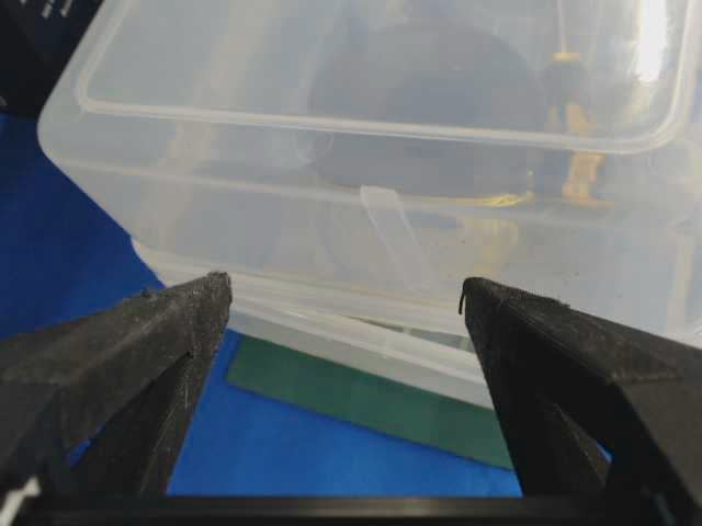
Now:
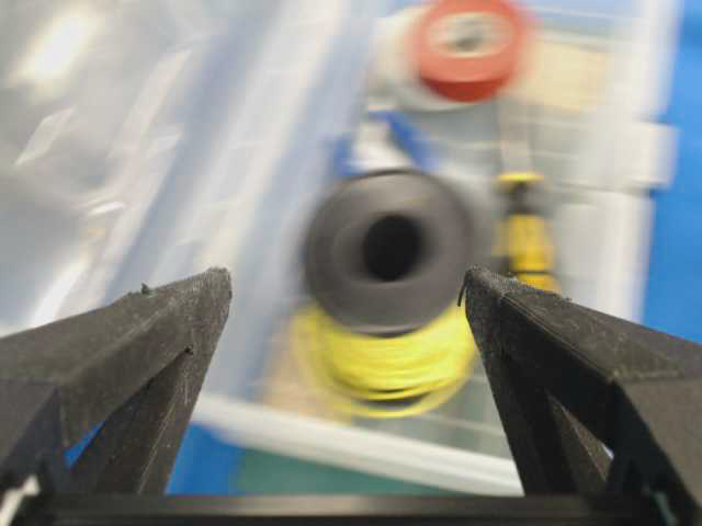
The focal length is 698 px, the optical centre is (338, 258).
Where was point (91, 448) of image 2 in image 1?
on the gripper
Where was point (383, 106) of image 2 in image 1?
out of view
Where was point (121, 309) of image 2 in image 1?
on the gripper
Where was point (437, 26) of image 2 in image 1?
out of view
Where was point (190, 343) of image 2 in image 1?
on the gripper
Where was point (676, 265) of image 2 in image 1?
out of view
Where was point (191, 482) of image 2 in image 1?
hidden
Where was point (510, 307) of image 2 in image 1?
on the gripper
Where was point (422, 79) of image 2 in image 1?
out of view
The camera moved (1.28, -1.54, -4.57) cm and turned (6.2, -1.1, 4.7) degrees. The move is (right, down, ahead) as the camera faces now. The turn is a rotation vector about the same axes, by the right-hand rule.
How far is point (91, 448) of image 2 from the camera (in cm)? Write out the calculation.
Match in image 1: it moves with the camera, so can't triangulate
Estimated depth ≈ 12.7 cm
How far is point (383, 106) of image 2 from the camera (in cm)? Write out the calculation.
Match in image 1: out of view, so can't triangulate
Estimated depth ≈ 43.0 cm
